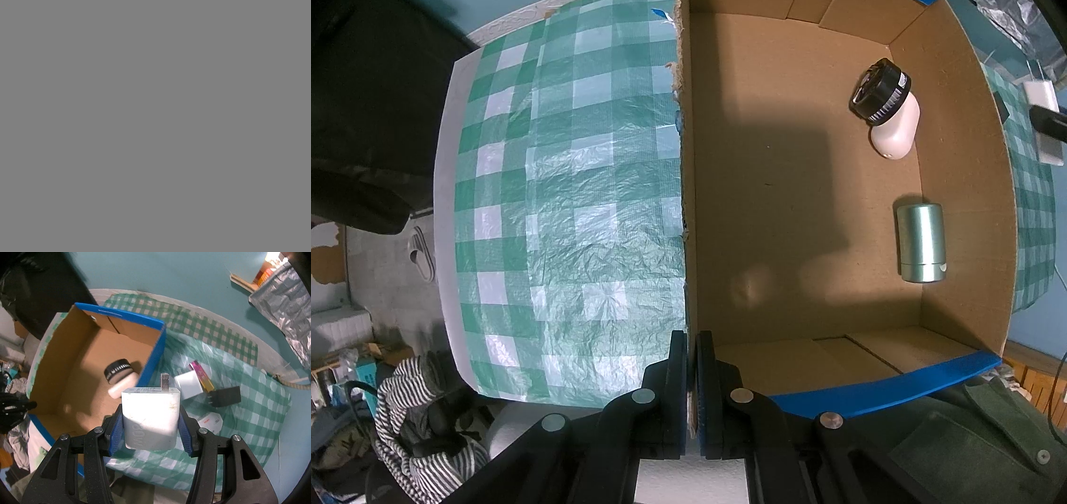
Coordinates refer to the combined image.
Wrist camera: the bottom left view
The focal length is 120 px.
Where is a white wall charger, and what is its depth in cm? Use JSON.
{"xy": [150, 417], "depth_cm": 10.2}
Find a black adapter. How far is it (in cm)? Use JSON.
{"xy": [226, 396], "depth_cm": 20.5}
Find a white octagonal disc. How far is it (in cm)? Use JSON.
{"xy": [210, 422], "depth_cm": 21.7}
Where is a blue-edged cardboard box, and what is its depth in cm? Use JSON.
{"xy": [155, 345], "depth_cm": 16.3}
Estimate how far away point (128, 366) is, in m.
0.23
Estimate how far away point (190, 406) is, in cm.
24.6
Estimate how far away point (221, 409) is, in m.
0.24
